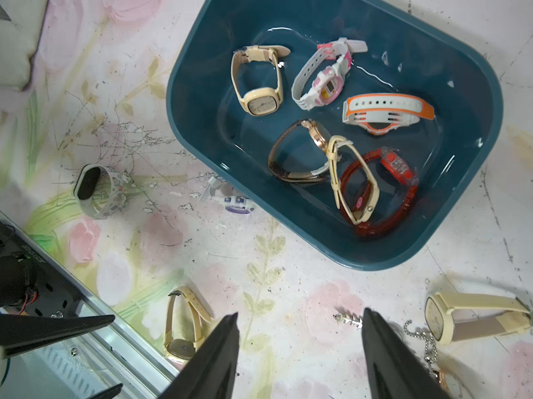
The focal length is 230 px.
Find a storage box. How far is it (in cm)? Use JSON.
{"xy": [195, 115], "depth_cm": 22.6}
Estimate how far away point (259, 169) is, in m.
0.24
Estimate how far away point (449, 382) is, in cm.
19.9
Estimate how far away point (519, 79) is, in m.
0.20
